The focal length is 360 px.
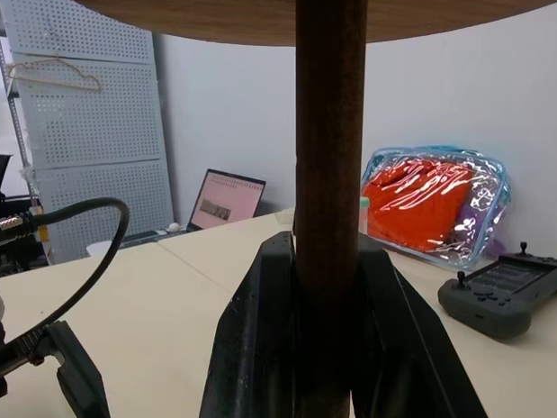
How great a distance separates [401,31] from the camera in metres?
0.110

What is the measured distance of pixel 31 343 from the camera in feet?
0.648

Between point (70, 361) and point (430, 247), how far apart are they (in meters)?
0.558

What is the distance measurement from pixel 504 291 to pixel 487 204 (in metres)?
0.186

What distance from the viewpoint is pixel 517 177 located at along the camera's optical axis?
0.564 m

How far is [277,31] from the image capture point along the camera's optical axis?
106mm

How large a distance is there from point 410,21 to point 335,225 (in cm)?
7.3

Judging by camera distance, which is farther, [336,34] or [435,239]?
[435,239]

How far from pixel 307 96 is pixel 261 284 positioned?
3.6cm

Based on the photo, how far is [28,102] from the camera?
119.1 cm

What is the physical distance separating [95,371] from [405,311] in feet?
0.576

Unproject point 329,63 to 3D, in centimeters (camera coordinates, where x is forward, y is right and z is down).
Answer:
(6.4, 0.9, -2.6)

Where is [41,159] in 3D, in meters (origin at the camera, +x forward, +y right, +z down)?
(1.237, -0.836, -0.176)

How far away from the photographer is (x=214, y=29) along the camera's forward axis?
106 mm

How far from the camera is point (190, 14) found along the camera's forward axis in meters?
0.092

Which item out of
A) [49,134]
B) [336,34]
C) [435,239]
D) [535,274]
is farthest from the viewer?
[49,134]

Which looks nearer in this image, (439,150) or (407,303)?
(407,303)

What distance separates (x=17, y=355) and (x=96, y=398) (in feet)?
0.237

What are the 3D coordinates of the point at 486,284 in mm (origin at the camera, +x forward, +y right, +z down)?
(451, 266, 96)

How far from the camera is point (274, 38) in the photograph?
0.361ft

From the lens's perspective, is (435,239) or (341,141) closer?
(341,141)

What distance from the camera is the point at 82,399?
0.541 ft

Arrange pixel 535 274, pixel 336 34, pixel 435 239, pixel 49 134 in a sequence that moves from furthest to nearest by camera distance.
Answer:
pixel 49 134, pixel 435 239, pixel 535 274, pixel 336 34
